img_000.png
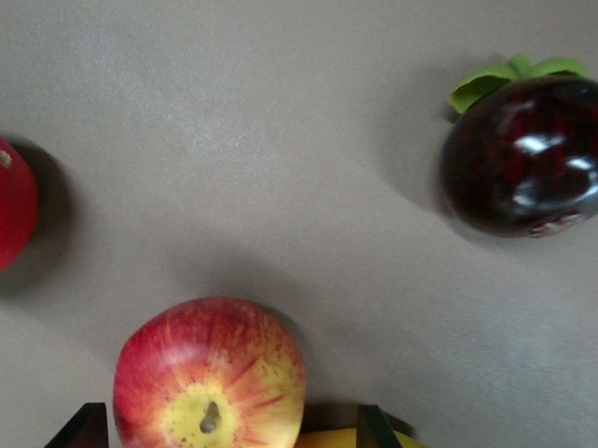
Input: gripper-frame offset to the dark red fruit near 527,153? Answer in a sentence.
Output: For the tool tip to get to the dark red fruit near 527,153, move it 0.099m right, 0.102m up and 0.016m back.
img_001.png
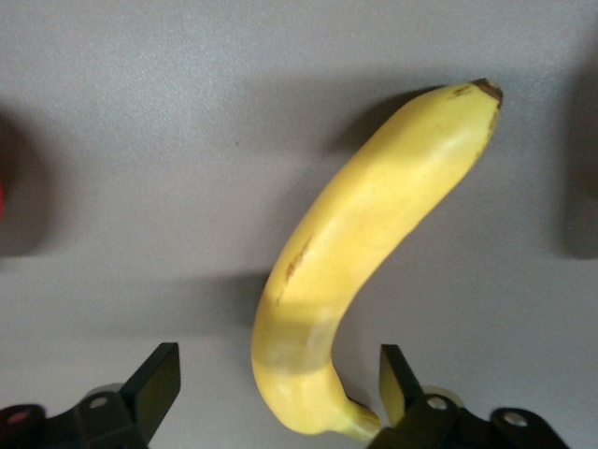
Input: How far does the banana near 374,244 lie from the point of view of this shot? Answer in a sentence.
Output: Looking through the camera, the banana near 374,244 is about 0.141m away.
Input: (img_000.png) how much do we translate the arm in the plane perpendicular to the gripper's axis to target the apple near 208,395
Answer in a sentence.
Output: To aim the arm at the apple near 208,395, jog it 0.006m left and 0.021m up.
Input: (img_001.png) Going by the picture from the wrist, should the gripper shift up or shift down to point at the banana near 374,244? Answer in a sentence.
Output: From the wrist cam's viewpoint, getting the tool on the banana near 374,244 means going up.
